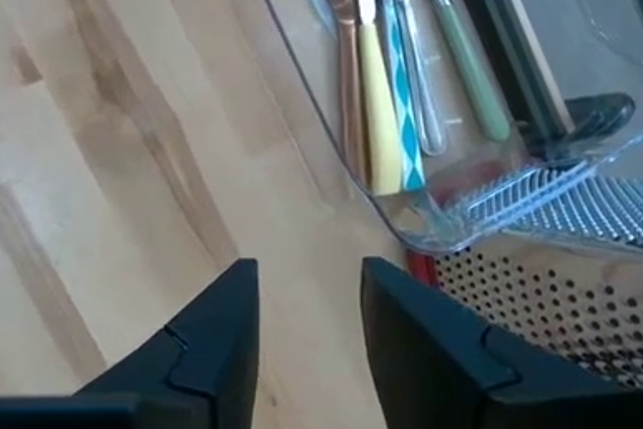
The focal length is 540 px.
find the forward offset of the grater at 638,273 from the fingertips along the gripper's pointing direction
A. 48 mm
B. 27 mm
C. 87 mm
C
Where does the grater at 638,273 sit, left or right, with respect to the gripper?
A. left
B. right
B
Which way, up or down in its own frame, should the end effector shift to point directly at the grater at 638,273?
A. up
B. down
B
